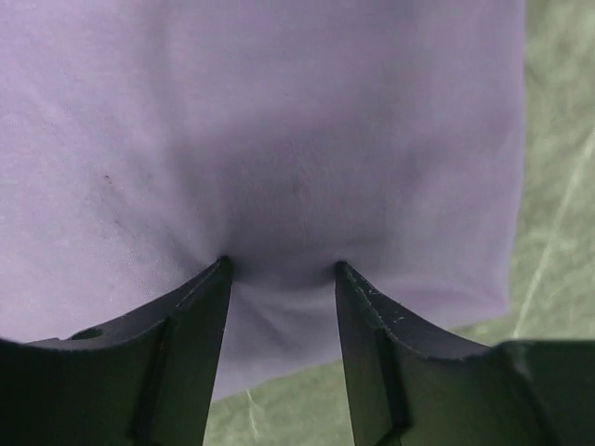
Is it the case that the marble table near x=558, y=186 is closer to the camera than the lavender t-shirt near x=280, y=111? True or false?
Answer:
False.
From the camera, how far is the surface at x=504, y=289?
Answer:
Approximately 192mm.
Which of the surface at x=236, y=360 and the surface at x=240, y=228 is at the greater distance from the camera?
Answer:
The surface at x=236, y=360.
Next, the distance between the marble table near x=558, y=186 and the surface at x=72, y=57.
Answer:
Approximately 208mm.
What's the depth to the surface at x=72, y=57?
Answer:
Approximately 116mm.
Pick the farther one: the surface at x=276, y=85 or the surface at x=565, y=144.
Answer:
The surface at x=565, y=144.
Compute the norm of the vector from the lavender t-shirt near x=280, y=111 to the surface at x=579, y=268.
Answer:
Approximately 185mm.
